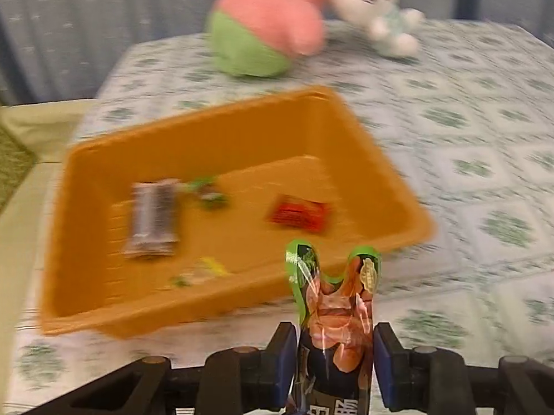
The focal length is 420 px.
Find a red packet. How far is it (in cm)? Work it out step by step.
Pixel: (300, 213)
Endpoints: (274, 208), (328, 220)
Apparent span = sqrt((328 - 274)**2 + (220 - 208)**2) = 55 px
Actual span ~ 4.7 cm
Distance = focal length * actual span / apparent span = 420 * 4.7 / 55 = 35.9 cm
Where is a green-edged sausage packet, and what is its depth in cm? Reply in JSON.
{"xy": [341, 302], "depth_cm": 14.9}
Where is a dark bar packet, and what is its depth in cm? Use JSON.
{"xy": [155, 219], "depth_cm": 33.2}
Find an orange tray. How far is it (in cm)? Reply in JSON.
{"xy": [85, 235], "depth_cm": 30.4}
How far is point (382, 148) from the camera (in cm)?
43.1
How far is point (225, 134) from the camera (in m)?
0.379
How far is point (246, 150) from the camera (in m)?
0.395
